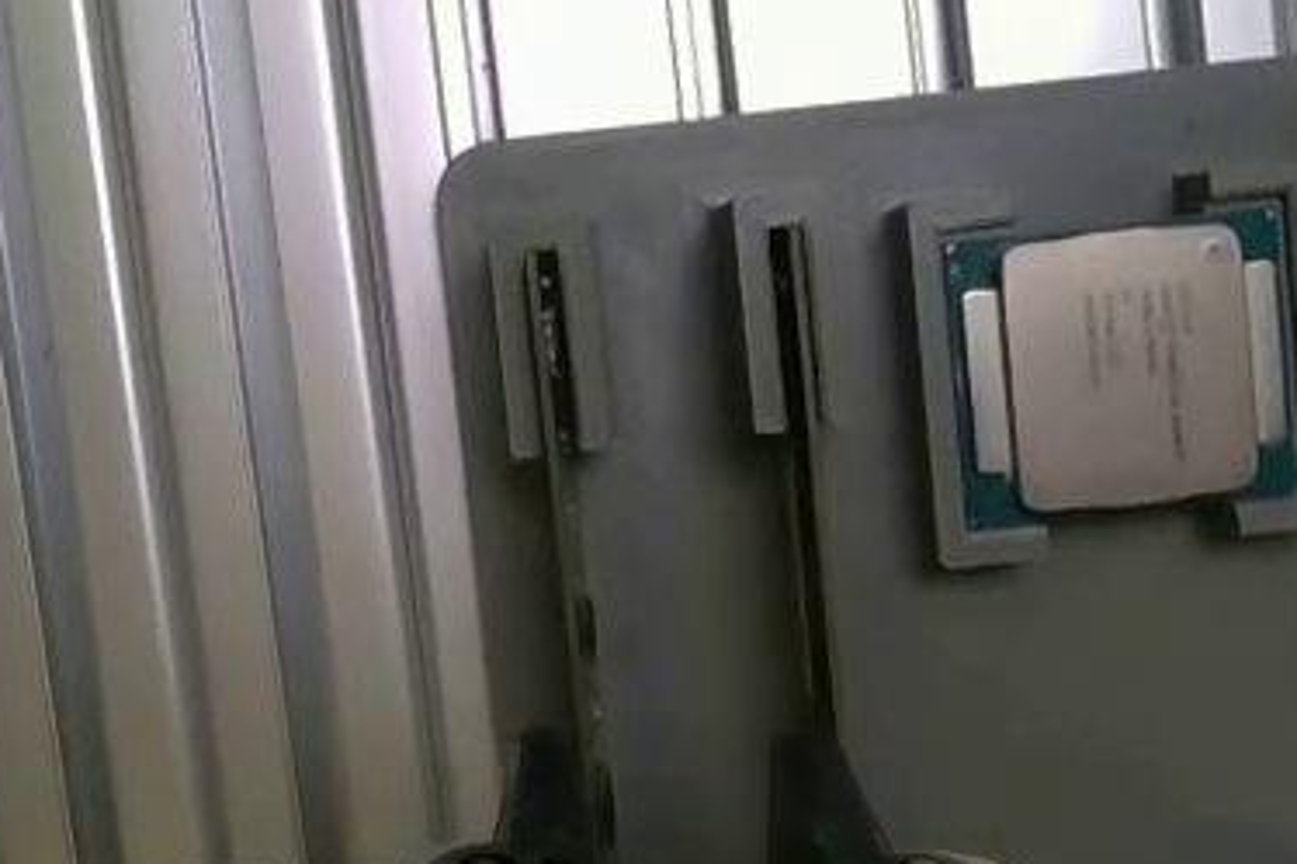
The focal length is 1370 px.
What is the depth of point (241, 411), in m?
0.23
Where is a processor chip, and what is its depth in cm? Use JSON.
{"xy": [1128, 317], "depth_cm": 21.0}
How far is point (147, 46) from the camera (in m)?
0.23
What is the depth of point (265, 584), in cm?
23.4
